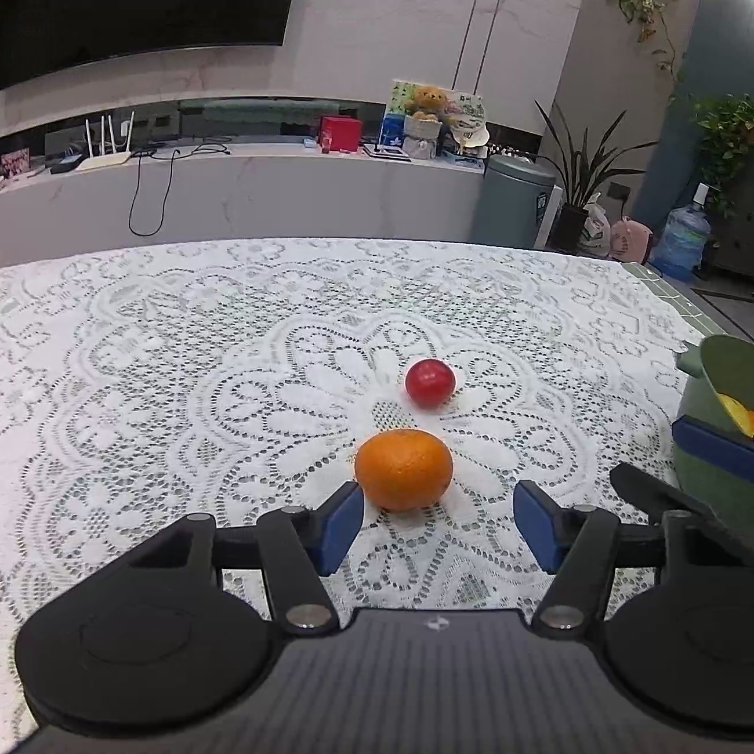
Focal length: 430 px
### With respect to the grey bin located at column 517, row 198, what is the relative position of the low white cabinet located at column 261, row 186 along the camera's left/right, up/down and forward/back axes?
Left by 858mm, up by 13mm, back by 136mm.

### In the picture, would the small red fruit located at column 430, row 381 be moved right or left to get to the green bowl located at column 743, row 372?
Right.

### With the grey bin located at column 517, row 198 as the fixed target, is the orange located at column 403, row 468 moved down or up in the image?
Up.

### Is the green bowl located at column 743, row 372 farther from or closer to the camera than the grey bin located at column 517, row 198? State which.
Closer.

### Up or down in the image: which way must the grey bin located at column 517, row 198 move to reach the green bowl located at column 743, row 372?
Down.

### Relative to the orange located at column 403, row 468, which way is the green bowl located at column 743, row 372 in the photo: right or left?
Right.

